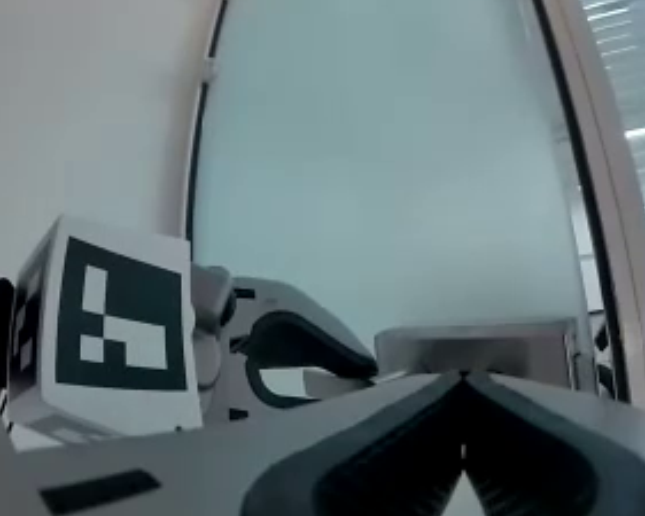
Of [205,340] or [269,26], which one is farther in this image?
[269,26]

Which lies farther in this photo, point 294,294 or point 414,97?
point 414,97

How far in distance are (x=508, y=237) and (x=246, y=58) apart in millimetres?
781

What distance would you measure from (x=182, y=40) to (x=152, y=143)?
1.074 ft

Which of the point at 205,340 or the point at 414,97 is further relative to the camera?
the point at 414,97

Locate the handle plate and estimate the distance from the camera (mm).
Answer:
(473, 349), 217 mm

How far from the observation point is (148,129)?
89.2 centimetres

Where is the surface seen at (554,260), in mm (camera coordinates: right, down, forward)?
(278, 12, 361)

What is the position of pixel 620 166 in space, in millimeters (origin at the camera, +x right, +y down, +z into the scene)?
(331, -98, 282)

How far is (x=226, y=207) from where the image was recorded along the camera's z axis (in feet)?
2.654

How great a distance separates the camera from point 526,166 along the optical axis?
15.09 inches

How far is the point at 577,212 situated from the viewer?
1.115ft

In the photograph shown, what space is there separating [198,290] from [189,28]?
1090mm

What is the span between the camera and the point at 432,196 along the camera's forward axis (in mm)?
477

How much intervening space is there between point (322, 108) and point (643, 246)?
1.908ft

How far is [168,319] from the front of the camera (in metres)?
0.153

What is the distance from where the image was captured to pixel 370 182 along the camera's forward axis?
1.808 ft

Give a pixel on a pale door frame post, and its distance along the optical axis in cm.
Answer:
[602,143], 29.7 cm

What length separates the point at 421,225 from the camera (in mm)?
488
